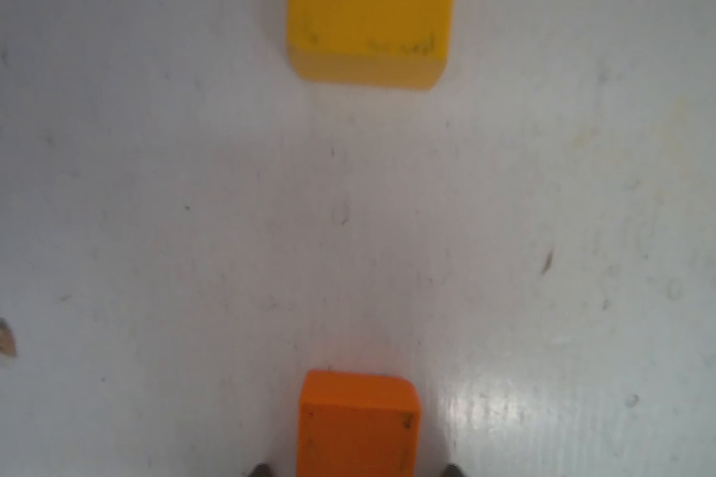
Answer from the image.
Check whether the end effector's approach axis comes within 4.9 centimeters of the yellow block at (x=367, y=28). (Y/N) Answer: N
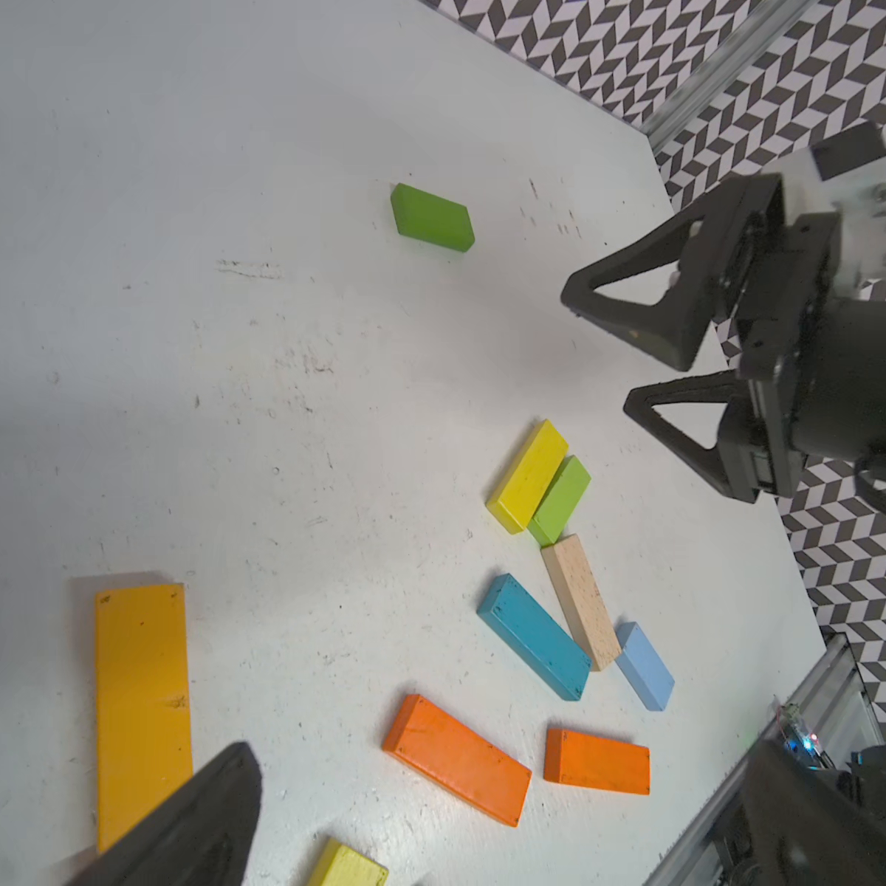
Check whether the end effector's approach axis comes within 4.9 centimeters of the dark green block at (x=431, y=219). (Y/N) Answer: N
